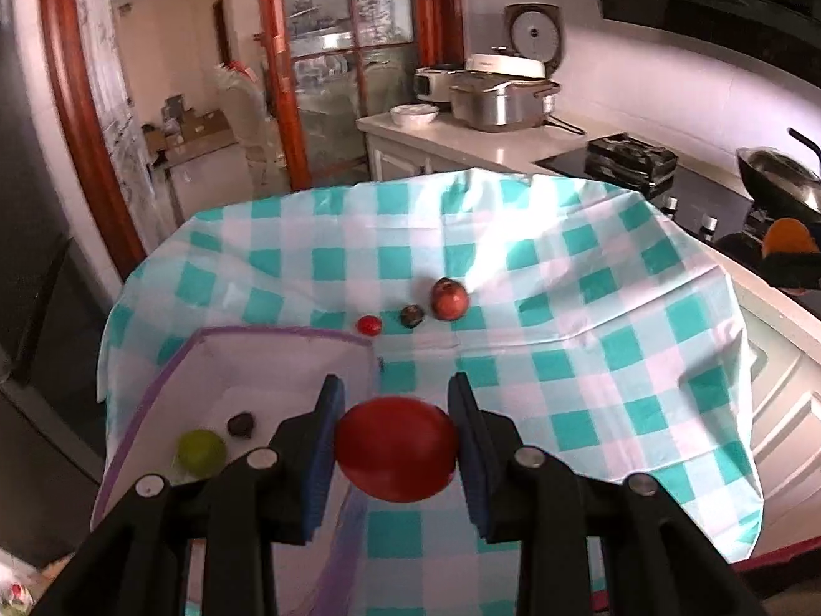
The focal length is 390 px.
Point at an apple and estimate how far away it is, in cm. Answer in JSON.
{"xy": [449, 299], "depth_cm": 57.6}
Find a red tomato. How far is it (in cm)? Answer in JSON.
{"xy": [394, 446], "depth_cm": 9.5}
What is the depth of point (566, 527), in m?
0.06
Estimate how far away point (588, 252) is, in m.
0.58
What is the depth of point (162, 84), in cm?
408.2
